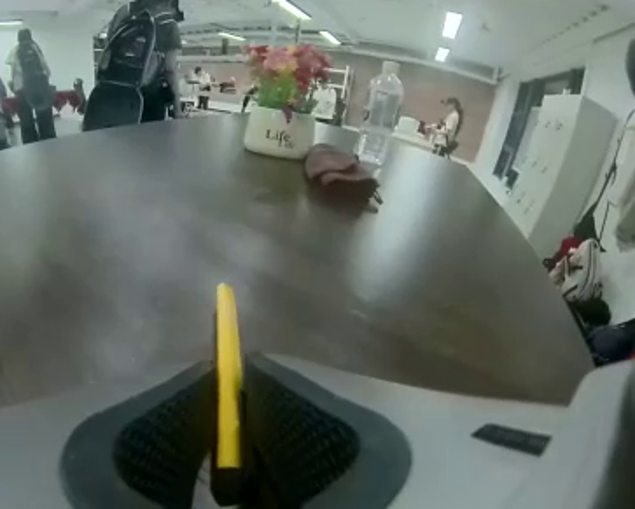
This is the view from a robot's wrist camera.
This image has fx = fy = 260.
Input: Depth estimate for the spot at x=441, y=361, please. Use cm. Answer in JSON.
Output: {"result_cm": 16.4}
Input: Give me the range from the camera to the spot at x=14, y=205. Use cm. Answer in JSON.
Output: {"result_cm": 14.2}
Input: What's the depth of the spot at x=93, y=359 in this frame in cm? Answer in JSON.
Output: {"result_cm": 9.2}
